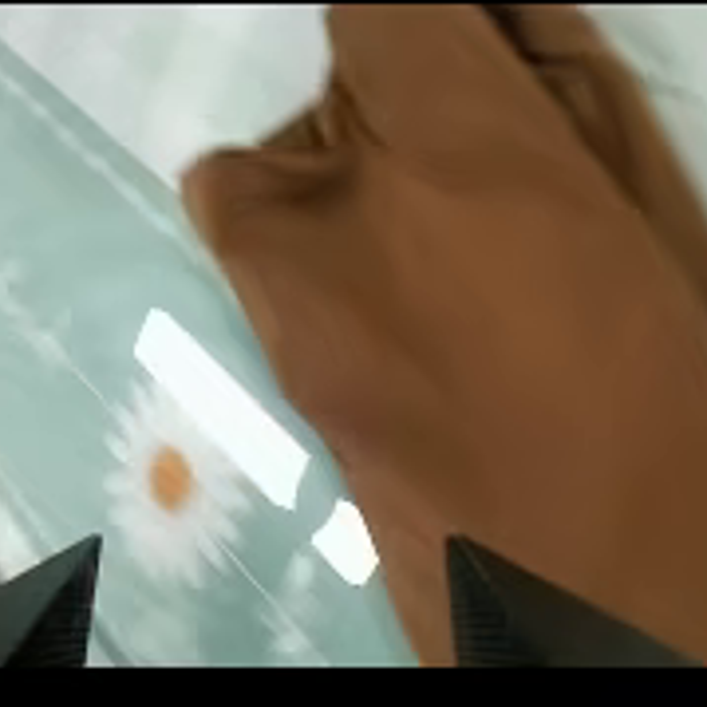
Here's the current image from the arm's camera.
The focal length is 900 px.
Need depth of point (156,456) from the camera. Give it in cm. approx. 47.8 cm
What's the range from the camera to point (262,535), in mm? approx. 434 mm
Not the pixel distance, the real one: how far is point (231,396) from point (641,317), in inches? approx. 8.0 in
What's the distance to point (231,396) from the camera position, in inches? approx. 17.2 in
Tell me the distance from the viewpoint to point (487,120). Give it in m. approx. 0.328 m
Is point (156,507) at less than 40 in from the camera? yes
